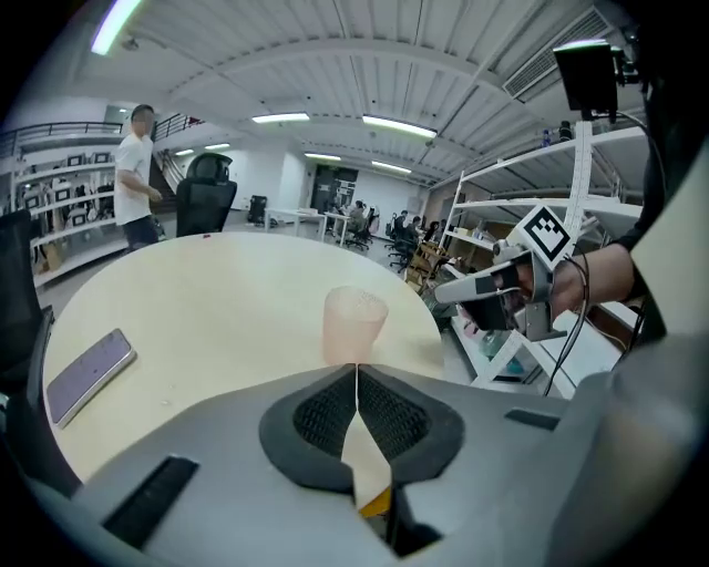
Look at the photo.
Need the closer of the point at (466,209) and the point at (401,182) to the camera.
Answer: point at (466,209)
Quick one: depth of the point at (202,246) (m)? Digits only.
Answer: 0.50
Taking depth into account, what's the distance between the point at (255,212) and the point at (202,246) (m)? Digits only.
Answer: 5.26
Which is more close to camera, the point at (453,265) or the point at (255,212)?
Answer: point at (453,265)
